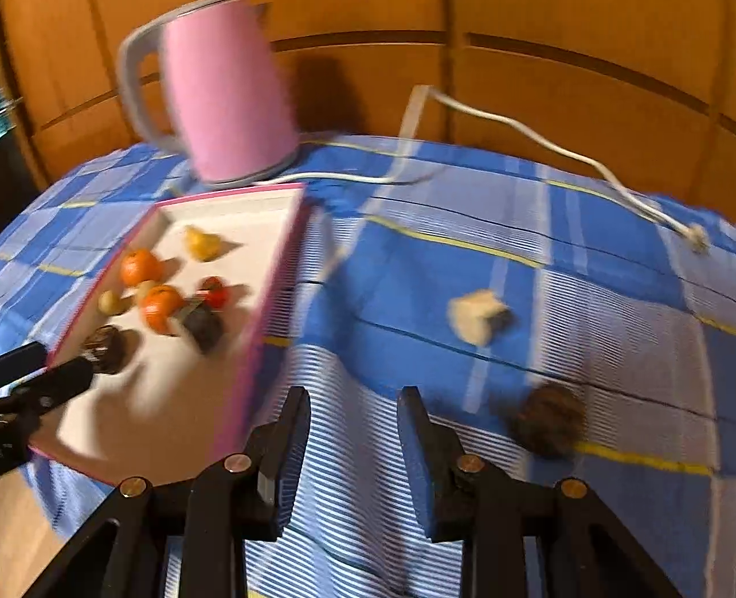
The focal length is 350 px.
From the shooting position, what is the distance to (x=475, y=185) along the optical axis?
1.224ft

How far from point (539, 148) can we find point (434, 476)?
47.1cm

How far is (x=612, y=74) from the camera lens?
295 millimetres

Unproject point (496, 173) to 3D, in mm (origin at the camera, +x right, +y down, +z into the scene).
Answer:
(156, -152, 390)

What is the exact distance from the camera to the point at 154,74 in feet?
1.721

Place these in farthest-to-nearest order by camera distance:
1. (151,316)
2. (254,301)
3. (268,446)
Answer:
1. (254,301)
2. (151,316)
3. (268,446)

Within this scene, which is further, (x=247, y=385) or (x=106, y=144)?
(x=106, y=144)

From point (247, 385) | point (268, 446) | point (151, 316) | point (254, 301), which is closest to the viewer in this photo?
point (268, 446)

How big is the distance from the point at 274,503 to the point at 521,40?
0.497 m

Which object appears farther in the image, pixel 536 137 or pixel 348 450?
pixel 536 137

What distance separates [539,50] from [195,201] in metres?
0.455

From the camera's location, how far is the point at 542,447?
16.5 centimetres

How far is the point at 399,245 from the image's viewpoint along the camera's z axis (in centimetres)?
30.4

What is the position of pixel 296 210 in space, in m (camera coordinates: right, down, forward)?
(-0.063, -0.078, 0.301)

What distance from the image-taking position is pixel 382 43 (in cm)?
39.0

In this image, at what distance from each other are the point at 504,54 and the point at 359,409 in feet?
1.447

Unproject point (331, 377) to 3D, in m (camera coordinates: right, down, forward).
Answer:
(-0.020, 0.044, 0.193)

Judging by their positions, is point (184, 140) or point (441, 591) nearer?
point (441, 591)

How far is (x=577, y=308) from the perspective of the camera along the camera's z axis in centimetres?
25.1

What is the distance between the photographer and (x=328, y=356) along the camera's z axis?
0.204 metres

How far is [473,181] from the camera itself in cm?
37.9

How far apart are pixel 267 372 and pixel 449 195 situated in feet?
0.858

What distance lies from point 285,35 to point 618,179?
529 mm
